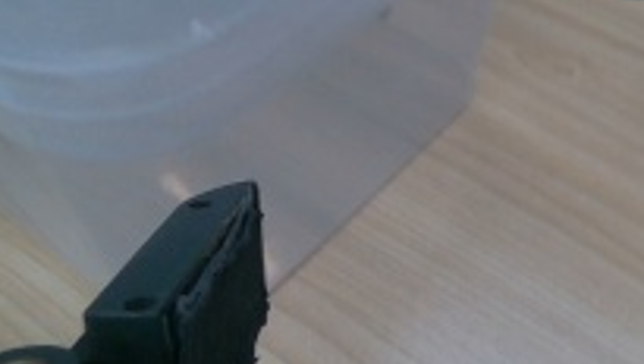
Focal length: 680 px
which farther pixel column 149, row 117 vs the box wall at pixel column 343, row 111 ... the box wall at pixel column 343, row 111
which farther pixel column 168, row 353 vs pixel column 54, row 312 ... pixel column 54, row 312
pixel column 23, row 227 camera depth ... 9.8 in
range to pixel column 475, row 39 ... 9.9 in
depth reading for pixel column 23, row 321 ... 8.8 in
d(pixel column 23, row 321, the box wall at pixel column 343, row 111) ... 4.7 in
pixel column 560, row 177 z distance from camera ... 10.1 in
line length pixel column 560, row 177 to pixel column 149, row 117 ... 6.7 in
